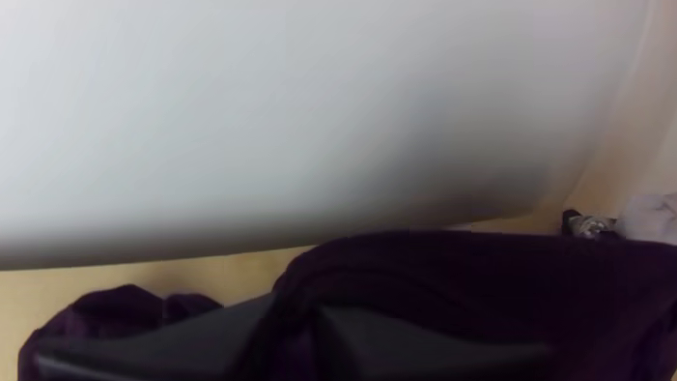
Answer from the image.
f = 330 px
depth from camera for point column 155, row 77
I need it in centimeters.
24.7cm
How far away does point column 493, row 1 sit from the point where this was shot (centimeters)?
32.1cm
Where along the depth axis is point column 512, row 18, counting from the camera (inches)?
13.6in
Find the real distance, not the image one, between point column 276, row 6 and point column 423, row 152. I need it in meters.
0.273m
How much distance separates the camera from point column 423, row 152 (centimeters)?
44.1cm
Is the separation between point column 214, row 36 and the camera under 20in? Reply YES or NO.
YES
